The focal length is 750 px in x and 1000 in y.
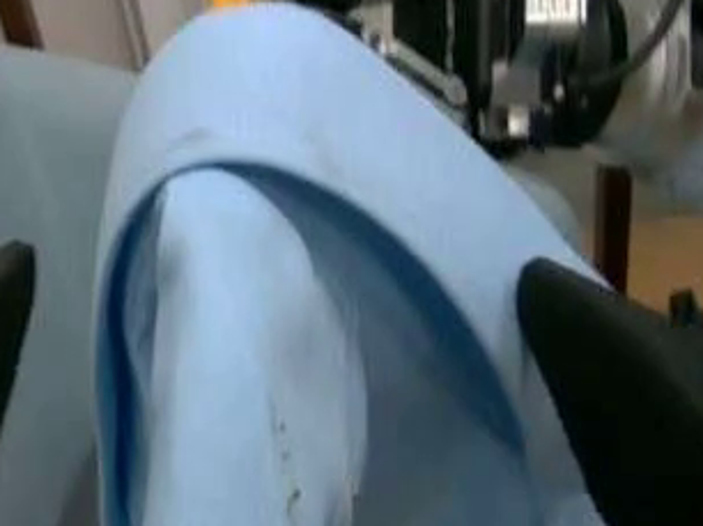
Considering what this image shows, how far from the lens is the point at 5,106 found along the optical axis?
79.7 centimetres

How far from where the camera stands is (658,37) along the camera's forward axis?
1.323ft

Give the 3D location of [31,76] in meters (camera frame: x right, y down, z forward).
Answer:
(-0.369, -0.163, 0.810)

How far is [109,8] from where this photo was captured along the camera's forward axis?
1213mm

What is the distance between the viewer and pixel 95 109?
803mm

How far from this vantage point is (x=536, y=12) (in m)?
0.367

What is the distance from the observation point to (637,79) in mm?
409

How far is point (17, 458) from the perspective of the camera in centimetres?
73.0

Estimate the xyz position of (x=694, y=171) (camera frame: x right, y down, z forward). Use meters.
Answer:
(0.187, -0.038, 0.458)

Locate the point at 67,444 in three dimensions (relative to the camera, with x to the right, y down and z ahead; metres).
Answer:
(-0.325, 0.156, 0.806)

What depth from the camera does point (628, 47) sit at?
407mm

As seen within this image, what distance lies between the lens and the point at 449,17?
1.280 ft
